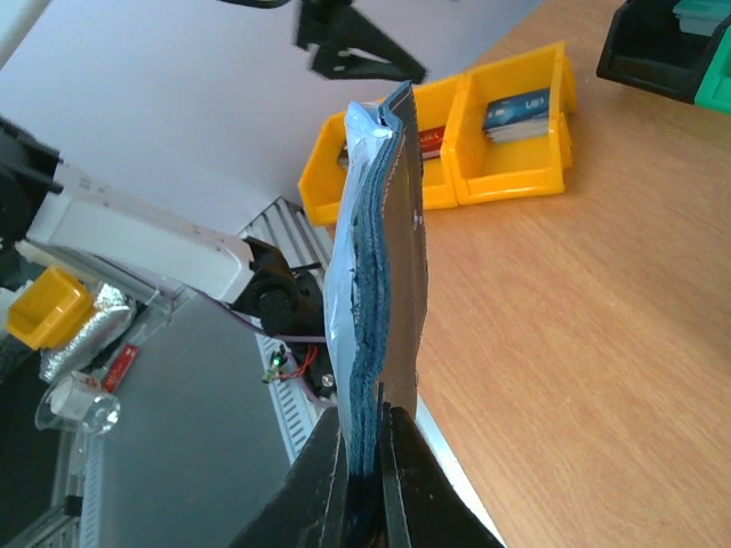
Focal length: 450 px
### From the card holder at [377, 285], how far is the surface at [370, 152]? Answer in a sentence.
The 3D distance between the card holder at [377, 285] and the surface at [370, 152] comes to 1.1in.

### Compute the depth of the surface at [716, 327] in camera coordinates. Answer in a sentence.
The surface at [716, 327] is at a depth of 13.9in.

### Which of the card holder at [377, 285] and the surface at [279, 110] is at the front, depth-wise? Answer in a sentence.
Measured from the camera, the closer of the card holder at [377, 285] and the surface at [279, 110] is the card holder at [377, 285].

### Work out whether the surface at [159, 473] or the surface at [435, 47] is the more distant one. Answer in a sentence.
Of the surface at [159, 473] and the surface at [435, 47], the one farther from the camera is the surface at [435, 47].

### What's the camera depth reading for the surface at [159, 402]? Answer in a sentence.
The distance from the camera to the surface at [159, 402] comes out to 27.8in.

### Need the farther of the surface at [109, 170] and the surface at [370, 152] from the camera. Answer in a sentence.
In terms of distance to the camera, between the surface at [109, 170] and the surface at [370, 152] the larger belongs to the surface at [109, 170].

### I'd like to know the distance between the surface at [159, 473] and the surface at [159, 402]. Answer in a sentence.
Between the surface at [159, 473] and the surface at [159, 402], the distance is 4.7in.

